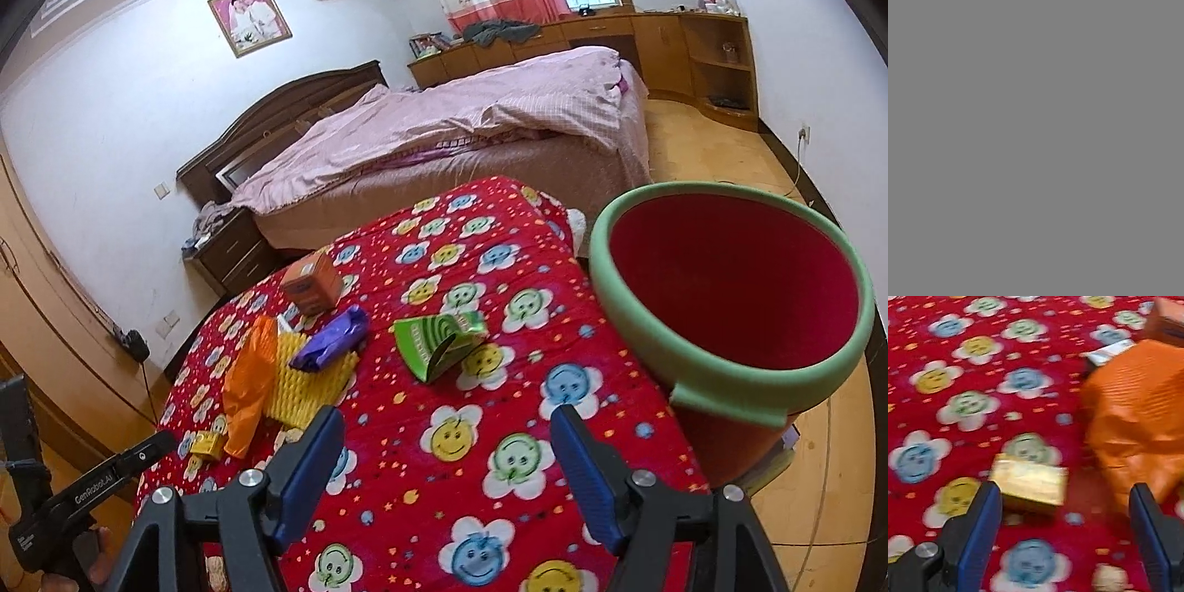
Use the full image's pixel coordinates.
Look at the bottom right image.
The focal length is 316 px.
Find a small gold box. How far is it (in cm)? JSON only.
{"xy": [1030, 485], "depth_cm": 17.4}
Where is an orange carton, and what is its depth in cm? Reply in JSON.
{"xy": [1173, 326], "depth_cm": 26.7}
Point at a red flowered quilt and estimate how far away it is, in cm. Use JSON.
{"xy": [909, 357], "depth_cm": 24.4}
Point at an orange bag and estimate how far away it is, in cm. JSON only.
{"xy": [1145, 408], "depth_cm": 19.4}
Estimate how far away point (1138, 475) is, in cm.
18.2
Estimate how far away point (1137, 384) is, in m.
0.20
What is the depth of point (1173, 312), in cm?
27.3
